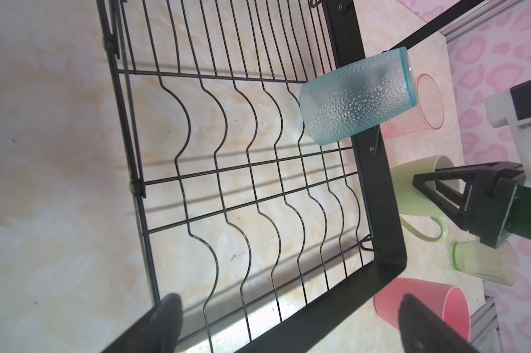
If air were blown at the pink cup seen at (442,296) from the photo's middle outward, which way would the pink cup seen at (442,296) be pushed, left or right?
Answer:
right
Seen from the wrist camera, if a straight sideways move brings the gripper against the green mug seen at (413,203), which side of the green mug seen at (413,203), left or right, gets touched?
Answer:
left
Which sideways direction, left or right, would bring the gripper nearer to the pink cup seen at (442,296) as the camera sees it?
Answer:
right
Reading the photo right to left like a line of Arabic text, do you come to the green mug seen at (413,203) after or before the photo's centre?
Answer:
before
